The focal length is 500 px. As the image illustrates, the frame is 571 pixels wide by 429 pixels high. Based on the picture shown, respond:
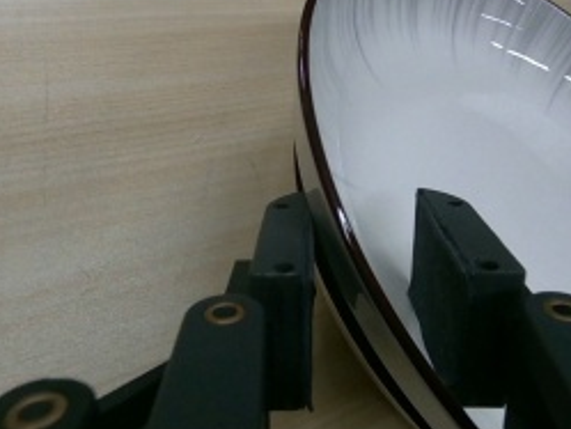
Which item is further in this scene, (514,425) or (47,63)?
(47,63)

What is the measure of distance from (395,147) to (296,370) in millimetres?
89

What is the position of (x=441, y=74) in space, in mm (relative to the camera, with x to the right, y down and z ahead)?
(55, -49, 171)

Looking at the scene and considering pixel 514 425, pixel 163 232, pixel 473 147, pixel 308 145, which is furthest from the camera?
pixel 473 147

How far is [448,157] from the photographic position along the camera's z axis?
0.519ft

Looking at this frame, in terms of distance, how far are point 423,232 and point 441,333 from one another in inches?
0.78

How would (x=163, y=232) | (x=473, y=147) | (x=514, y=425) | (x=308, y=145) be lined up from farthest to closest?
(x=473, y=147) → (x=163, y=232) → (x=308, y=145) → (x=514, y=425)

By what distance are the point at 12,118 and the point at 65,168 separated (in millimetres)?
21

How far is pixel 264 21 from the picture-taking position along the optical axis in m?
0.198

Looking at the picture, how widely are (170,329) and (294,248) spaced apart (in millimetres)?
64

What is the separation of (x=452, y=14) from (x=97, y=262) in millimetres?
143

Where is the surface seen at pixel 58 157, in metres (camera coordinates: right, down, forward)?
(-0.063, -0.016, 0.144)

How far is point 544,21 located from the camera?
0.181 metres

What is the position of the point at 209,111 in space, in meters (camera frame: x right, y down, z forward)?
(-0.025, -0.035, 0.168)

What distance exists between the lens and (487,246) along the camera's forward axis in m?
0.077

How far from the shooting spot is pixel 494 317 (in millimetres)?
71

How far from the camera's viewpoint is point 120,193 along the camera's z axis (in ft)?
0.475

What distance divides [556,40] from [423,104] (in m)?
0.069

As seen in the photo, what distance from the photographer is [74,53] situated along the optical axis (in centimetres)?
16.3

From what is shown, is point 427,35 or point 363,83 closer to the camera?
point 363,83

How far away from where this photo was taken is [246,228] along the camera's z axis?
15.2 cm

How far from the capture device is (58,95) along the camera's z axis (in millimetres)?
154

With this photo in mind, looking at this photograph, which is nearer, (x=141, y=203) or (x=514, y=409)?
(x=514, y=409)
